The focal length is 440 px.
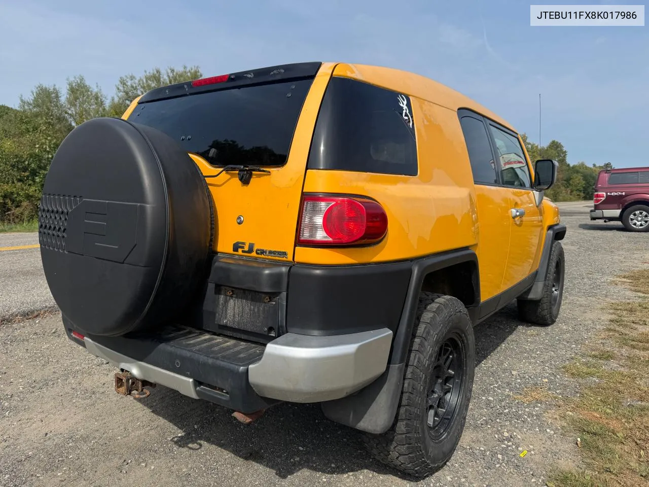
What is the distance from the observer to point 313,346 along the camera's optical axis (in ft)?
5.60

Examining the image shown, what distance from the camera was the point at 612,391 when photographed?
319 centimetres

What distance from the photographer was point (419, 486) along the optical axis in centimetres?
221

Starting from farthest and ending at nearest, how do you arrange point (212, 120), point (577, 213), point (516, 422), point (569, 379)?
point (577, 213) > point (569, 379) > point (516, 422) > point (212, 120)

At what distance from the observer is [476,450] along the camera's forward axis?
99.0 inches

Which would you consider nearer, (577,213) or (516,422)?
(516,422)

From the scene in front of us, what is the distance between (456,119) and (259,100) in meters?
1.30

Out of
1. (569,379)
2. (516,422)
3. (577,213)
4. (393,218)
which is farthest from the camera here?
(577,213)

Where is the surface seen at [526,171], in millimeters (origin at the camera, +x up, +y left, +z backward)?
(678, -1908, -4148)

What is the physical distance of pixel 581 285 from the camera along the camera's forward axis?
6.86 m

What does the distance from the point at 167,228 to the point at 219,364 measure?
61 centimetres

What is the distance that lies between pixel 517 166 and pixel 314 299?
2.91m

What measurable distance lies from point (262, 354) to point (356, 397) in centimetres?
51

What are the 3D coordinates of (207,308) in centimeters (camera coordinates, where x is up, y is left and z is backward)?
(-31, 56, -210)

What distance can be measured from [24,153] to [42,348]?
15.6 m

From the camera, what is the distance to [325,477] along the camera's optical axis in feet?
7.36

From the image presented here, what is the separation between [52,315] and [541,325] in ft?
16.9

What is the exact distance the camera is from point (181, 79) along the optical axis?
34.5m

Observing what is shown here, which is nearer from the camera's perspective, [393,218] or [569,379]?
[393,218]

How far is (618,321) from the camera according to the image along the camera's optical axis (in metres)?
4.91

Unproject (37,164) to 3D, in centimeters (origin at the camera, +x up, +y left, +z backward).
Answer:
(294, 1066, -1630)

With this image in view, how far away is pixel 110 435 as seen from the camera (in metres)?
2.56

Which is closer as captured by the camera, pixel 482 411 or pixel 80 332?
pixel 80 332
